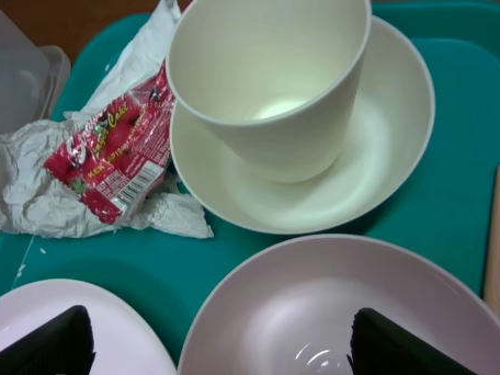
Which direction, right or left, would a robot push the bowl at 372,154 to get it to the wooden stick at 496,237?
right
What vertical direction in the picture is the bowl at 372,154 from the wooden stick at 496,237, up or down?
up
